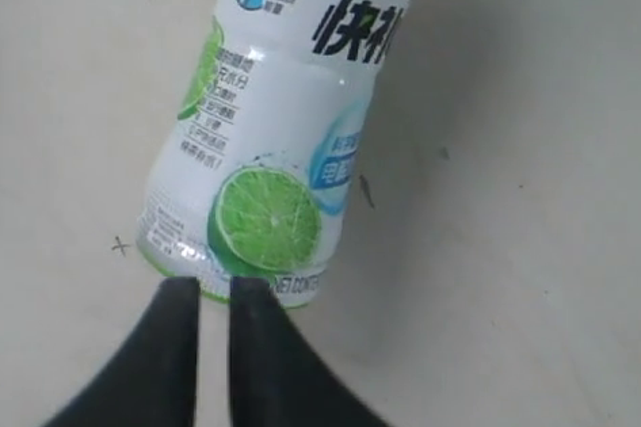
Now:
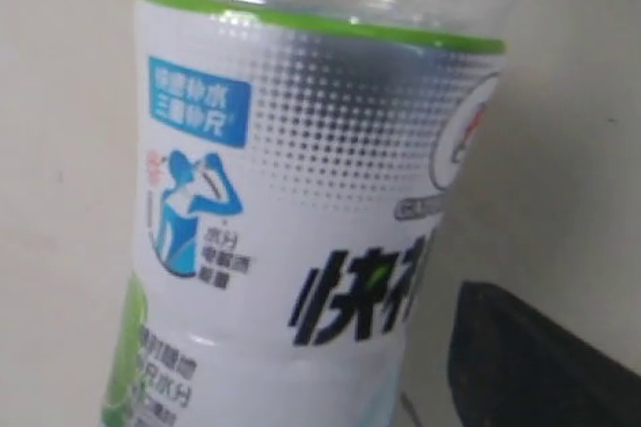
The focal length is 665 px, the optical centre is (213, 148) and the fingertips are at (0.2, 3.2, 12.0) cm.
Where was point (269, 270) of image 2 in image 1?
[307, 2]
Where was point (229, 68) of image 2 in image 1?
out of view
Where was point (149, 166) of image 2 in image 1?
out of view
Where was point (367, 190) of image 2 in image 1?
out of view
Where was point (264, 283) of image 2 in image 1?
[302, 10]
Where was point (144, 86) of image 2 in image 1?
out of view
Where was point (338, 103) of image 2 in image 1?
out of view
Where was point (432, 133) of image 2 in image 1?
out of view
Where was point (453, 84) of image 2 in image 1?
out of view
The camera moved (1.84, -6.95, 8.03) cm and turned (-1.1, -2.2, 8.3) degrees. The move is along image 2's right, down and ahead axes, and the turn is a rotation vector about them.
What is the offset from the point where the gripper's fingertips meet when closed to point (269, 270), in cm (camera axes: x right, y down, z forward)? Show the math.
Match in image 1: (307, 2)
Lens distortion: small
With the camera's turn undone = (307, 2) rotated by (1.1, 2.2, -8.3) degrees = (310, -26)
Shift in y = -26 − 270 = -296 px
Pixels from centre = -26 − 148 = -174 px
Depth = (focal length × move down − pixels from centre × move ahead) ÷ shift = (665 × (-6.95) − (-174) × 8.03) ÷ (-296) = (-4621.75 − (-1397.22)) ÷ (-296) = -3224.53 ÷ (-296) = 10.9 cm
Right of the camera = (x − centre x) × depth ÷ focal length = (269 − 213) × 10.9 ÷ 665 = 0.9 cm
Down from the camera = (y − centre y) × depth ÷ focal length = (270 − 148) × 10.9 ÷ 665 = 2.0 cm
From the fingertips = (right, down, depth) − fingertips = (0.9, 2.0, 10.9) − (0.2, 3.2, 12.0) = (0.7, -1.2, -1.1) cm
Between the fingers? maybe
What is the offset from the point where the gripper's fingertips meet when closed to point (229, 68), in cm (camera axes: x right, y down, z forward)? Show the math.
Match in image 1: out of view, so can't triangulate
Estimated depth ≈ 10.3 cm
Right of the camera = (x − centre x) × depth ÷ focal length = (229 − 213) × 10.3 ÷ 665 = 0.2 cm
Down from the camera = (y − centre y) × depth ÷ focal length = (68 − 148) × 10.3 ÷ 665 = -1.2 cm
From the fingertips = (right, down, depth) − fingertips = (0.2, -1.2, 10.3) − (0.2, 3.2, 12.0) = (0.0, -4.4, -1.7) cm
Between the fingers? no
